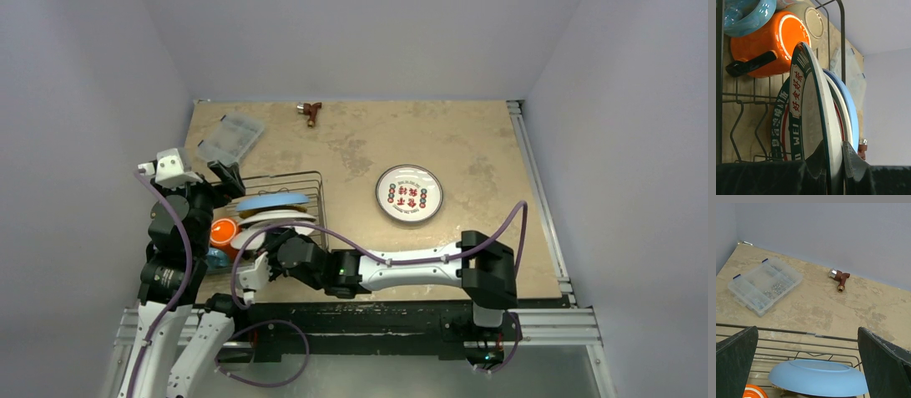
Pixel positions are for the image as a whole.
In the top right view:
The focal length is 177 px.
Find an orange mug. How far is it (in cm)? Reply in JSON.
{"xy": [769, 40], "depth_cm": 22.4}
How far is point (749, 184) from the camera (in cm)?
3.0
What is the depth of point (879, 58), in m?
0.798
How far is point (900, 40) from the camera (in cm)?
70.1
